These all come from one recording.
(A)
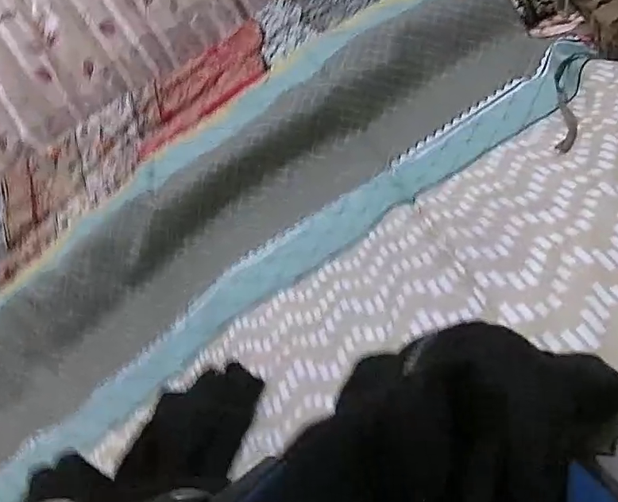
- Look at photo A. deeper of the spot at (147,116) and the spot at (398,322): spot at (147,116)
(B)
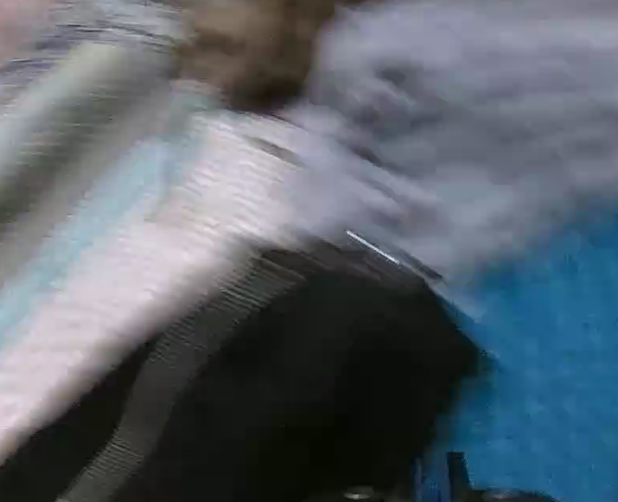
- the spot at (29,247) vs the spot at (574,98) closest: spot at (574,98)
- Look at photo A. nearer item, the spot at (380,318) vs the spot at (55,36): spot at (380,318)
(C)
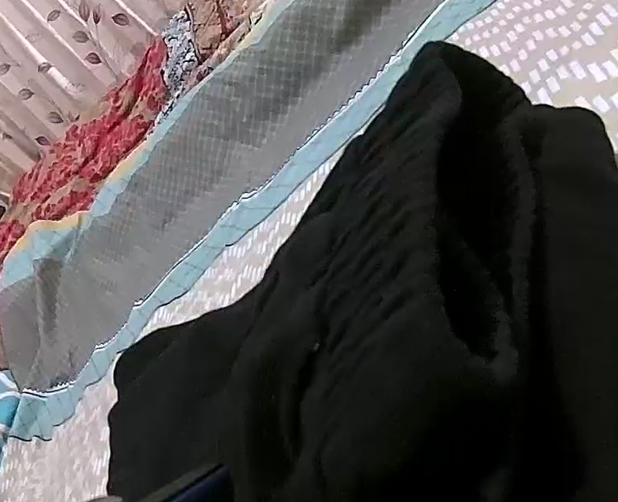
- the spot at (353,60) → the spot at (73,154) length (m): 0.870
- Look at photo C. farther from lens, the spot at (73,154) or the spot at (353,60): spot at (73,154)
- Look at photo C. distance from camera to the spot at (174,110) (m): 0.833
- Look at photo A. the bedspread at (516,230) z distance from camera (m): 0.328
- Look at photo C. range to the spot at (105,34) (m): 1.401
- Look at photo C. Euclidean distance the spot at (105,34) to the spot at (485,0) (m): 1.242
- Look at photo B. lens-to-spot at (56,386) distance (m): 0.323
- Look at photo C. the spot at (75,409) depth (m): 0.759
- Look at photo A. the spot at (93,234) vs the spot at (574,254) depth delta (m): 0.410
